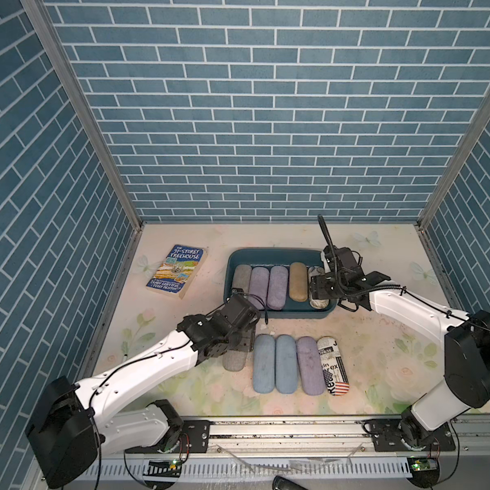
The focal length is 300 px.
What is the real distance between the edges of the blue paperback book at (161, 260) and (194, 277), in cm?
14.6
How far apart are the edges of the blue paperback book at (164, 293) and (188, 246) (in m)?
0.19
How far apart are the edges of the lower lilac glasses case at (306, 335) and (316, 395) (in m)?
0.16
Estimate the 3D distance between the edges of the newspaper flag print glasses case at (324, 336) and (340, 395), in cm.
15.9
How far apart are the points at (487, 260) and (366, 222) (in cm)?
46.0
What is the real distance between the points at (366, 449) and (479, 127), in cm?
98.5
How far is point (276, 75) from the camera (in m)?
0.84
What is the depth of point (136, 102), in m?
0.89
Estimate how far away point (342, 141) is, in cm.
99.0
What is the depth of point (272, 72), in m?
0.83
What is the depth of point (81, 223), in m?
0.90
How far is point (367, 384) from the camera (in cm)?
84.1
